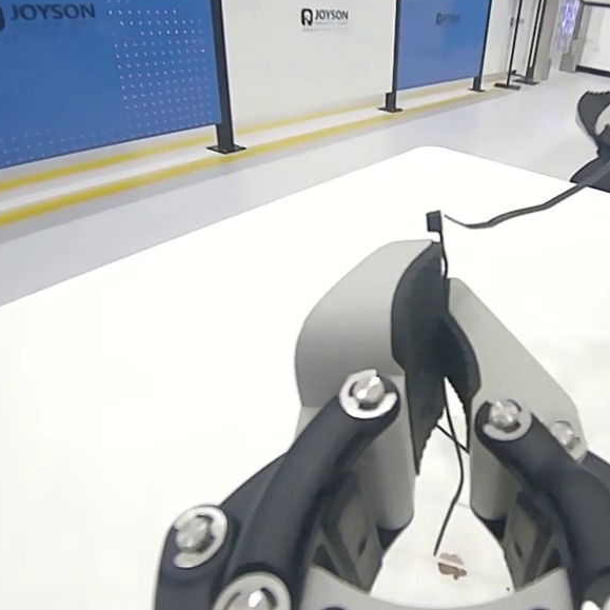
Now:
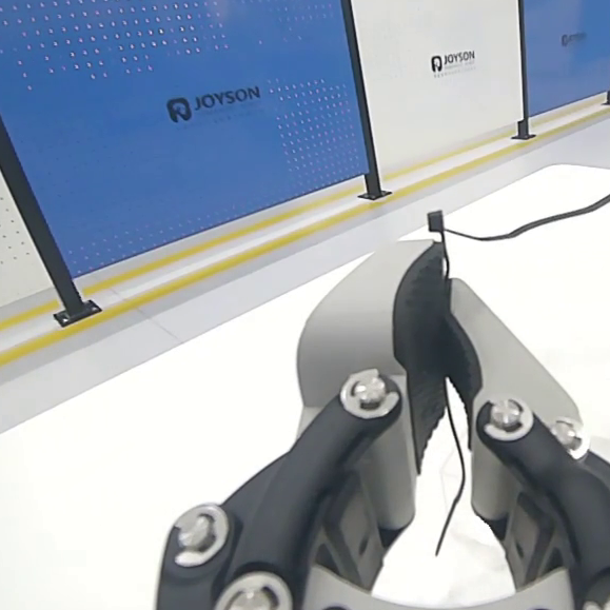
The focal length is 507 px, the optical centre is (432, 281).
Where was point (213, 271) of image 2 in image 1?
[25, 216]
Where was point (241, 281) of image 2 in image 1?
[62, 231]
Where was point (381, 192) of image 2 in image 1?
[234, 146]
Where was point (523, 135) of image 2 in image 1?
[390, 107]
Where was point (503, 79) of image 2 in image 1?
[374, 46]
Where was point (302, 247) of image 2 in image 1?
[140, 198]
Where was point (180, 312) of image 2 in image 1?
out of view
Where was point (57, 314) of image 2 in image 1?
out of view
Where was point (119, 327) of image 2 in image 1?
out of view
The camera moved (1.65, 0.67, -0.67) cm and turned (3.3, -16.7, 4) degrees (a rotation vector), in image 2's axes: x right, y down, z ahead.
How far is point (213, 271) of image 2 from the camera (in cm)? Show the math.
Same point in image 1: (25, 216)
Lens distortion: too large to triangulate
Depth by eye: about 206.8 cm
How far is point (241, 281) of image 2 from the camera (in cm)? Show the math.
Same point in image 1: (62, 231)
Lens distortion: too large to triangulate
Depth by eye: about 199.7 cm
